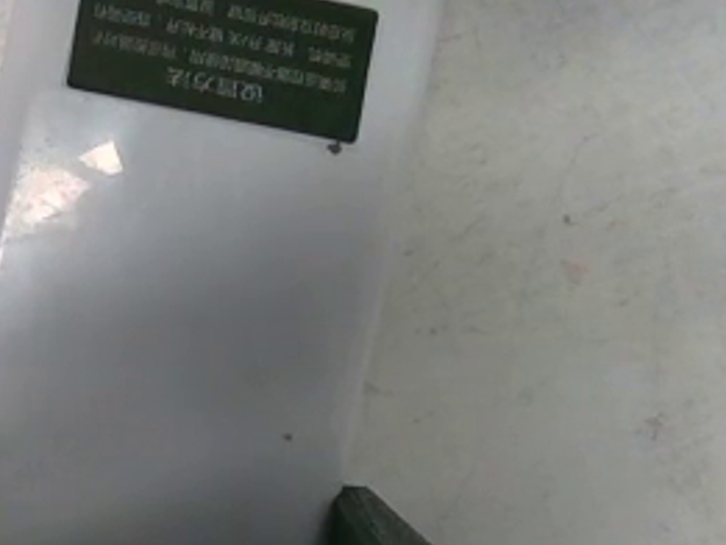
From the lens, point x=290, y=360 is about 0.138 meters away.
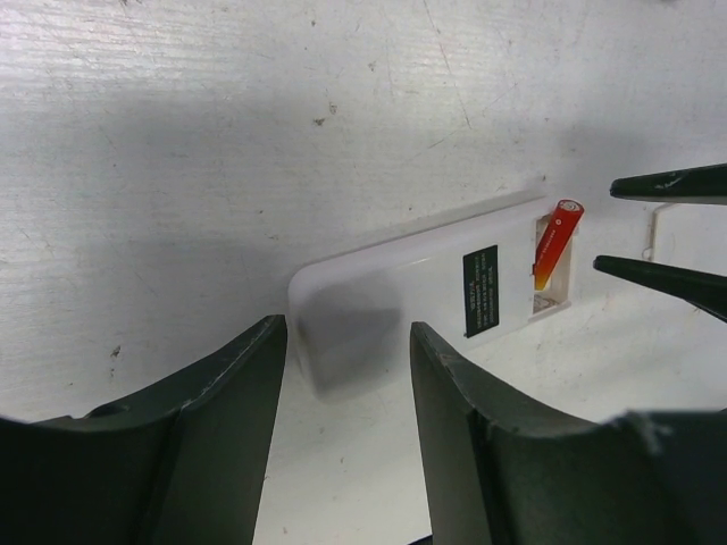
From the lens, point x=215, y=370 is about 0.097 meters away.
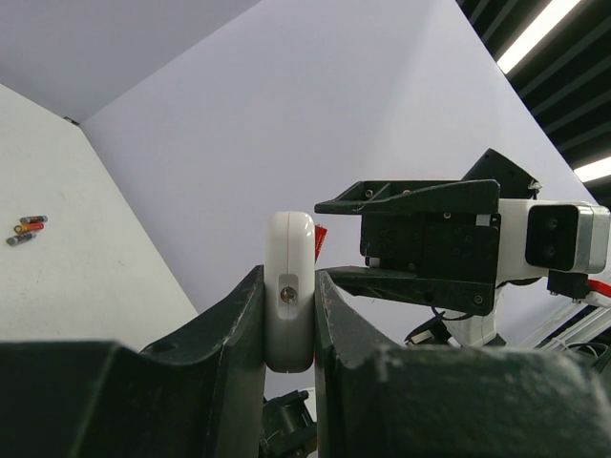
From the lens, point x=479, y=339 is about 0.550 meters away.
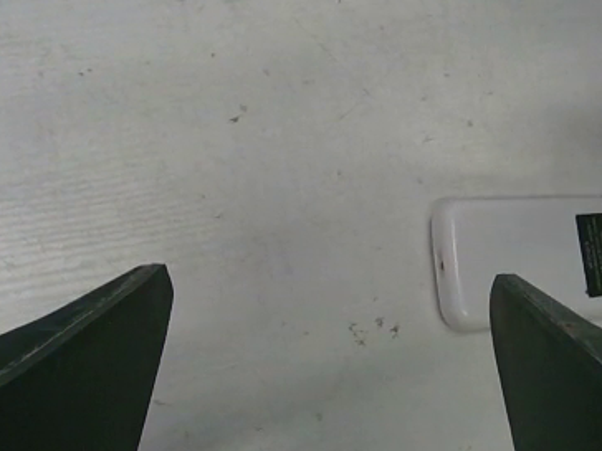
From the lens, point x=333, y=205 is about 0.270 meters away.
